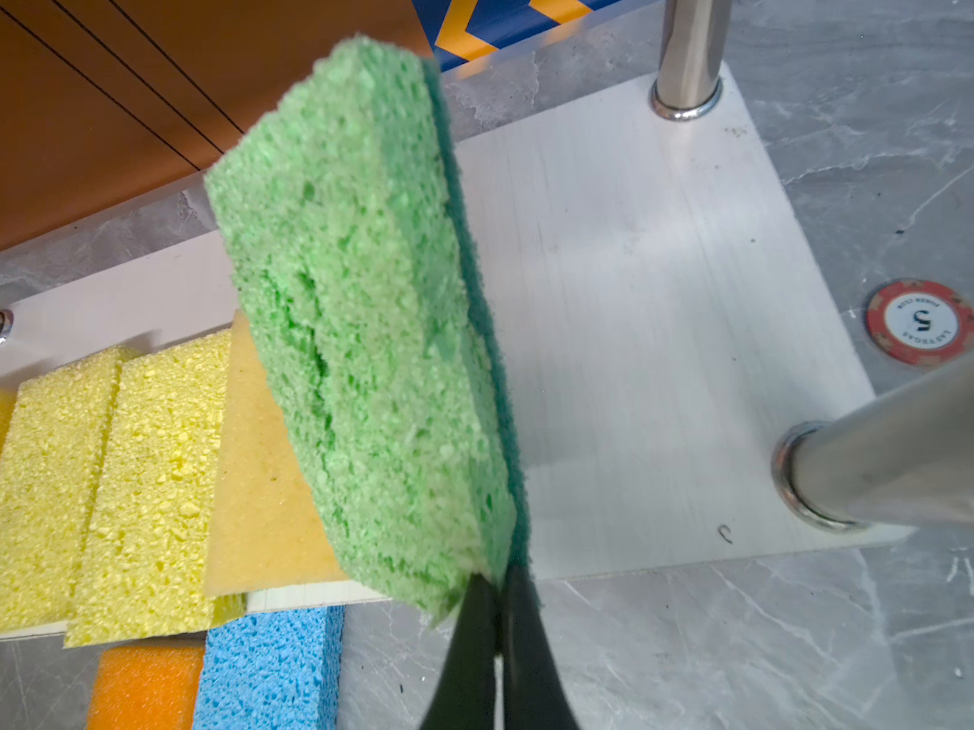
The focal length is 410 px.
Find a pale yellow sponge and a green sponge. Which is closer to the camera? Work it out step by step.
Pale yellow sponge: pixel (142, 576), depth ~ 17.0 cm
Green sponge: pixel (336, 188), depth ~ 7.8 cm
Compare the depths: 7.8 < 17.0
Closer: green sponge
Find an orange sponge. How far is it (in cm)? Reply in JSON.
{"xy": [150, 675], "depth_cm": 22.2}
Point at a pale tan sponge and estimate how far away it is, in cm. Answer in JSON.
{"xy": [267, 536], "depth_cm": 15.4}
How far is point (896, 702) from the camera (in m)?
0.155
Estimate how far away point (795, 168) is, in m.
0.230
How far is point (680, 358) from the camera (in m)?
0.152
